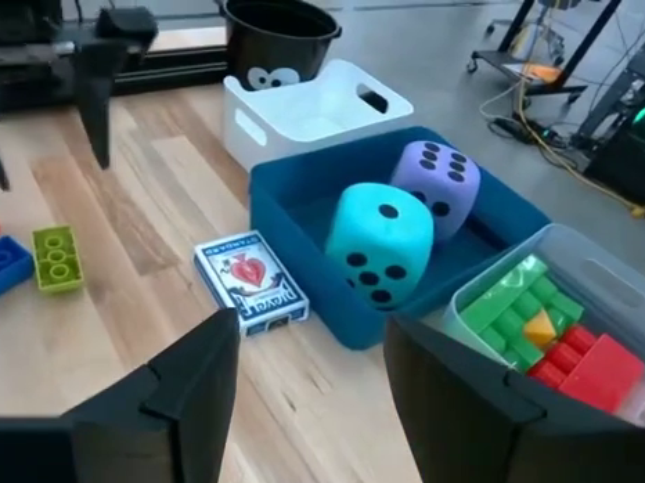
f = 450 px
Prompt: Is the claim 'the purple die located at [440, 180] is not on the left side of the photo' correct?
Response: Yes

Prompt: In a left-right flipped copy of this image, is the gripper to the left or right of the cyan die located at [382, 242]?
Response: Right

